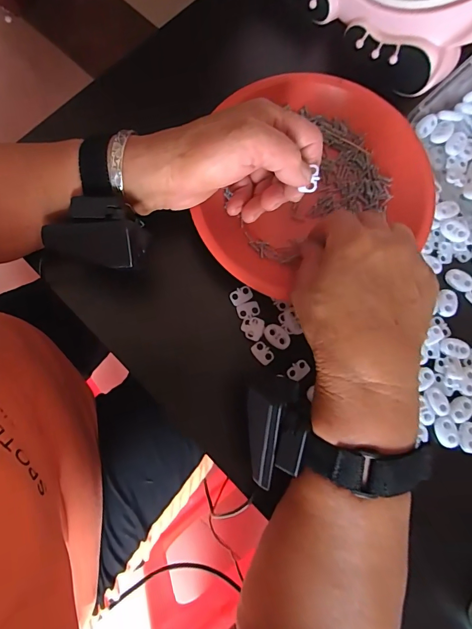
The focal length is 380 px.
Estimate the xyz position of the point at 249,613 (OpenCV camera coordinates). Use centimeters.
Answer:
(0.3, 19.1, 26.5)

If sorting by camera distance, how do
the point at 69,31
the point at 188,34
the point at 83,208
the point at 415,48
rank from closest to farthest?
the point at 83,208 < the point at 415,48 < the point at 188,34 < the point at 69,31

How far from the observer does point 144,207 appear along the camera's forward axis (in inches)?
9.99

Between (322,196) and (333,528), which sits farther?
(322,196)

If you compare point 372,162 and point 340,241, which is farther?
point 372,162

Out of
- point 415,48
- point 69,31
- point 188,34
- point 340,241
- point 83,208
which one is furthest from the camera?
point 69,31

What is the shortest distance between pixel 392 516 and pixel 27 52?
1.65 m

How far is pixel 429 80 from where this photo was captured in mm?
332

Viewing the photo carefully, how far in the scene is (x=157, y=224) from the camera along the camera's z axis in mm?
345

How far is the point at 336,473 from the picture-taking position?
235mm

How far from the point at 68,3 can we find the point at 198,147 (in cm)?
143.5

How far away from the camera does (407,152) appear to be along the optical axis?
0.34 m

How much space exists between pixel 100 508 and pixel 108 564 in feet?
0.21

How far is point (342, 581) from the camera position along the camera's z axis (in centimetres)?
23.4

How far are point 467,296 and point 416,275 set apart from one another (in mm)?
132

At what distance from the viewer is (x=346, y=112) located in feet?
1.11

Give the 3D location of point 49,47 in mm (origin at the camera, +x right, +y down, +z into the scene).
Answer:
(-672, -959, 1181)

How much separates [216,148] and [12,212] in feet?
0.48

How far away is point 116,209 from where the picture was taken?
225mm

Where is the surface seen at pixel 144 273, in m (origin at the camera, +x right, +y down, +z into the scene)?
(-0.093, -0.042, 0.352)

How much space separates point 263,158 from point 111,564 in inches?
14.76

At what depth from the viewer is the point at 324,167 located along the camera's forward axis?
1.122 feet

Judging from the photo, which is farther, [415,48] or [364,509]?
[415,48]
